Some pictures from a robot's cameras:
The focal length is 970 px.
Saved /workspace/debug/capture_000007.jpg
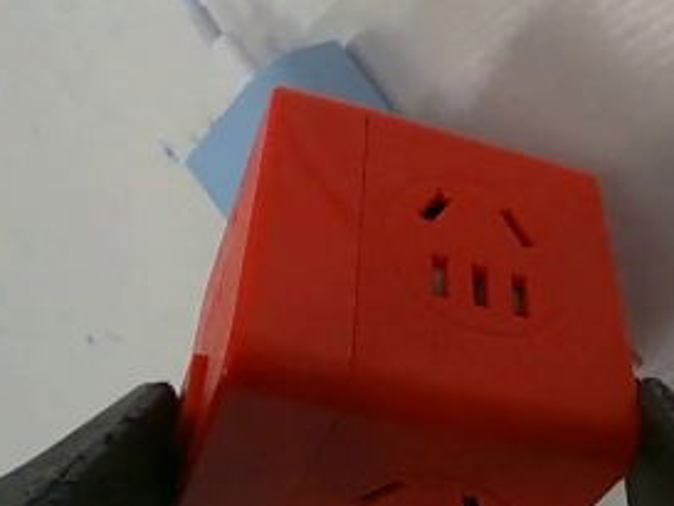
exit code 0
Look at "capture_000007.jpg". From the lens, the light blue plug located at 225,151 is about 205 millimeters away.
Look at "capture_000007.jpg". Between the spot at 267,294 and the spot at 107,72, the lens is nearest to the spot at 267,294.
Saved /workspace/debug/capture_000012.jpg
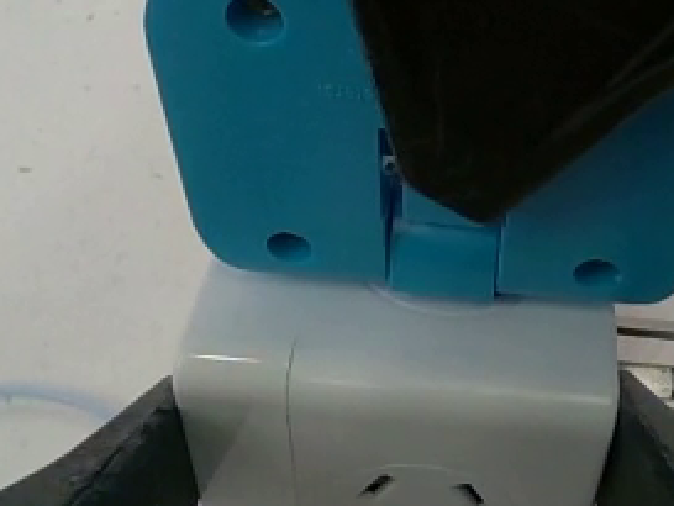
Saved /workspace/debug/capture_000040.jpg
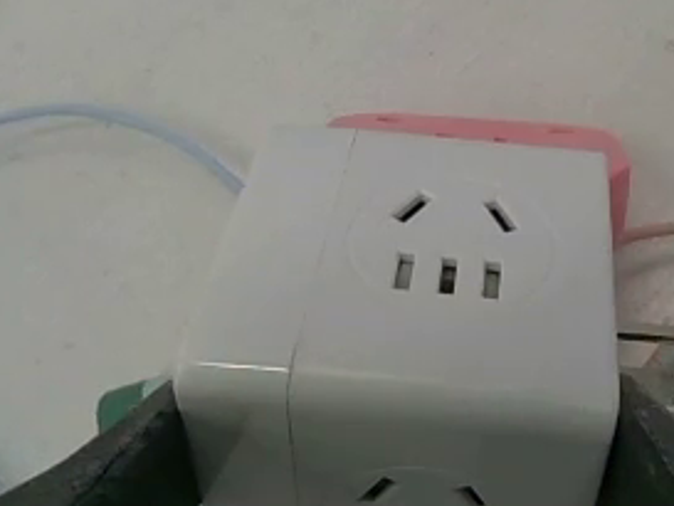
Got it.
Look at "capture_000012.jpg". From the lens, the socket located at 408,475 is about 133 millimeters away.
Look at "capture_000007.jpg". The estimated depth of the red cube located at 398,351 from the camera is 121 millimeters.
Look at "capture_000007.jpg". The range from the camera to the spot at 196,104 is 245 millimeters.
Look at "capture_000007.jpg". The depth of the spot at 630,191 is 181 millimeters.
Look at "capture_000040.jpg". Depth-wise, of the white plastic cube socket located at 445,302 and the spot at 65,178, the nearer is the white plastic cube socket located at 445,302.
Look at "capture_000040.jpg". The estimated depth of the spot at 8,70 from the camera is 305 millimeters.
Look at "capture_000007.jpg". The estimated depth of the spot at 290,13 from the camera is 218 millimeters.
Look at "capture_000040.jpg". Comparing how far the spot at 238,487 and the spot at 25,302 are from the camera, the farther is the spot at 25,302.
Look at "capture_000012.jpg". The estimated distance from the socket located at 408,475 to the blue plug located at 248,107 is 56 millimeters.
